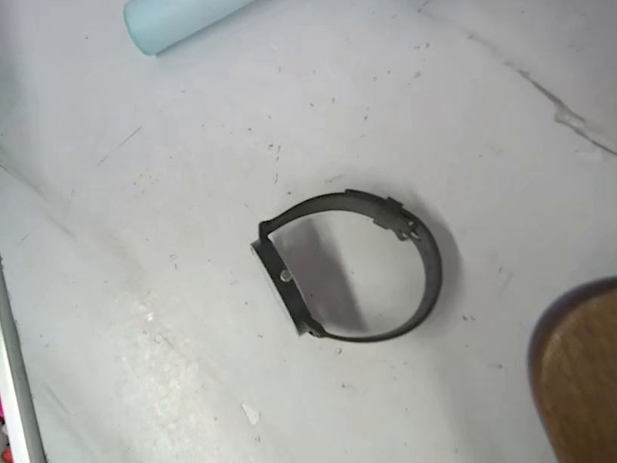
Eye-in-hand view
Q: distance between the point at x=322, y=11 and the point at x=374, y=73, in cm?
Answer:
About 4.0 centimeters
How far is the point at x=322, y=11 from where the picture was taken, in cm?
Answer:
About 24.8 centimeters
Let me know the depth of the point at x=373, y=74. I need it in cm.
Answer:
About 24.0 centimeters
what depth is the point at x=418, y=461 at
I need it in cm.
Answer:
About 21.0 centimeters
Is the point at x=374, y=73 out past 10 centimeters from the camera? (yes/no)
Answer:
Yes
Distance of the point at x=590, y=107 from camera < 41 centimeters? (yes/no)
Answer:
Yes
